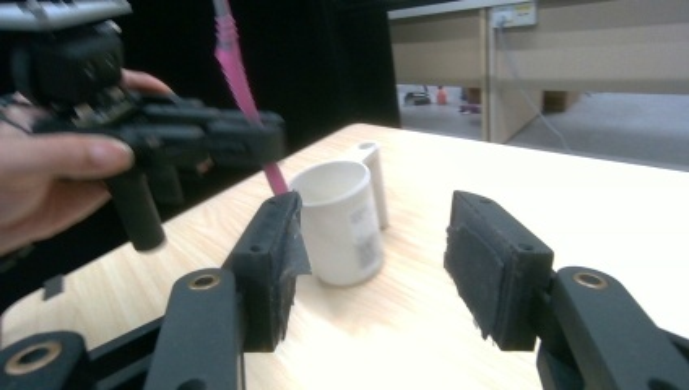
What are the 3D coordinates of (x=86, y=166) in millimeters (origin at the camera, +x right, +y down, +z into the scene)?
(-133, -15, 182)

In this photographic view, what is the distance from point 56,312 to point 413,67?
1.843 meters

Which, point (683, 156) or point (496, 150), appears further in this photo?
point (683, 156)

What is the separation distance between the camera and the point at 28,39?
169mm

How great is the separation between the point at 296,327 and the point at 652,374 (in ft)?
0.925

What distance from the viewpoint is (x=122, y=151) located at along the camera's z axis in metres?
0.184

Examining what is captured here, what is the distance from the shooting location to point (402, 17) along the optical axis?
1.778m

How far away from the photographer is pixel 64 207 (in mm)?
239

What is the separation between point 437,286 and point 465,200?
233 mm

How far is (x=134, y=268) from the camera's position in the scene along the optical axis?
1.410 ft

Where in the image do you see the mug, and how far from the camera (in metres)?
(343, 220), 0.287 metres

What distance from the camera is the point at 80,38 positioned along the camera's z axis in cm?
18.9

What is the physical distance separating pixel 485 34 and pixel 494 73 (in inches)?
7.43

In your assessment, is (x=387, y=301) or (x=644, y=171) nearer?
(x=387, y=301)

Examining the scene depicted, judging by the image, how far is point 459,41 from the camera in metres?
1.643

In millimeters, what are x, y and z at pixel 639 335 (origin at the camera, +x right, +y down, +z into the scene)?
(44, 21, 53)

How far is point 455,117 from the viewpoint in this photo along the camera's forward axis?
2.256 metres

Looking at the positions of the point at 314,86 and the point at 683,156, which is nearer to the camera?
the point at 314,86
